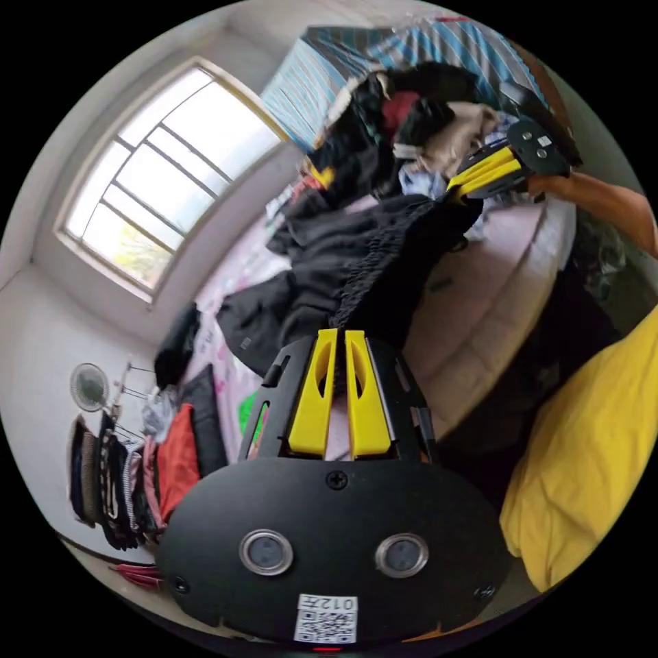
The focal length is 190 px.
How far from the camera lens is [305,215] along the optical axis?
2.820ft

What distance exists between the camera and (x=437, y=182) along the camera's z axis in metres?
0.368

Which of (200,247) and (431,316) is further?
(200,247)

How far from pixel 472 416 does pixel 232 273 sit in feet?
5.227

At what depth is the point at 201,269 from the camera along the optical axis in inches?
80.12

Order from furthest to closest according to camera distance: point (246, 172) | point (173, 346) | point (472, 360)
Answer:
point (246, 172), point (173, 346), point (472, 360)

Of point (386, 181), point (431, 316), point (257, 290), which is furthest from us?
point (257, 290)

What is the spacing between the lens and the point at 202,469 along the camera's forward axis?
1.289 ft

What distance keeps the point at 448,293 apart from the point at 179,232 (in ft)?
9.456

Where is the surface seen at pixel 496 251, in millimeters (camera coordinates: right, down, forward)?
(320, -160, 270)

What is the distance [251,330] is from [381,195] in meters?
0.668

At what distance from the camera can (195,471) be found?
1.230 ft

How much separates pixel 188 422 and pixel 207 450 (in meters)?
0.131

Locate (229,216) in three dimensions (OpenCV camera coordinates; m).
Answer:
(-1.207, -1.390, 1.855)

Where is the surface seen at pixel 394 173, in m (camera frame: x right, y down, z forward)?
(0.217, -0.551, 0.506)

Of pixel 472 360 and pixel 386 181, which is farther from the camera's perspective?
pixel 386 181

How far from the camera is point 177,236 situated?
1812 millimetres

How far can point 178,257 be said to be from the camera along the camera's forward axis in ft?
5.921

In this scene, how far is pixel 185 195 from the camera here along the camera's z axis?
158.8 centimetres

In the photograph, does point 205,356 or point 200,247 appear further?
point 200,247

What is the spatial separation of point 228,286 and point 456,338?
4.455 ft

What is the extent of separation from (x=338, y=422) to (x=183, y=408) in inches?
24.06

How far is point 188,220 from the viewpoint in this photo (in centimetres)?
179.0
